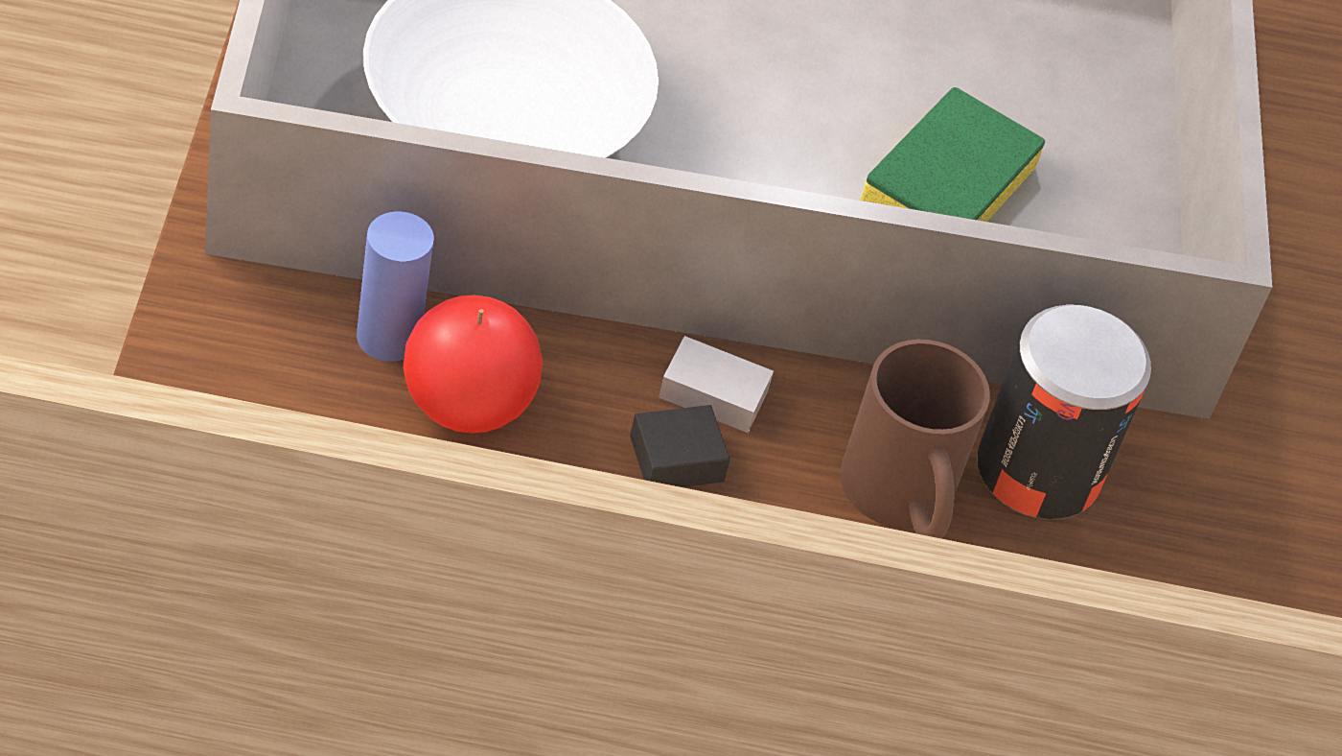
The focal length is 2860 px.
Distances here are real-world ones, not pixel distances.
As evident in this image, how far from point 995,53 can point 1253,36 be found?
19.2 centimetres

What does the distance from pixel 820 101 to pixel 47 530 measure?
0.710m

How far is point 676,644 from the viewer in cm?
126.8

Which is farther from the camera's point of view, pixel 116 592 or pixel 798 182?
pixel 798 182

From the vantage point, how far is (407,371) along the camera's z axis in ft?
5.187

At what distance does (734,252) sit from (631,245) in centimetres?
5.9

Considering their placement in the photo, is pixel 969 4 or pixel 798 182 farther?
pixel 969 4

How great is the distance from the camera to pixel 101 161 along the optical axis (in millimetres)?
2713

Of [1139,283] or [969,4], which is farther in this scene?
[969,4]

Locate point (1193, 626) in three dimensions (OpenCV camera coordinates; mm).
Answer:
(221, 105, 1211)

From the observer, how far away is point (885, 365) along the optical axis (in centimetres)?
158.8

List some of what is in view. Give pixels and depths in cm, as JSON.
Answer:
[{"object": "mug", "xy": [908, 456], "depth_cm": 156.7}]

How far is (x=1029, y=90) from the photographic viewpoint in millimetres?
1854

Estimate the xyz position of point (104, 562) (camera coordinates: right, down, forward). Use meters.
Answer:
(-0.253, 0.082, 1.277)

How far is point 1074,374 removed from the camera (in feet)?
5.120

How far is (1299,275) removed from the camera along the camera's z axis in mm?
1790

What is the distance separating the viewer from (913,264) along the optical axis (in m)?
1.622

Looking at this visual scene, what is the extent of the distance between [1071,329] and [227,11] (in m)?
1.486
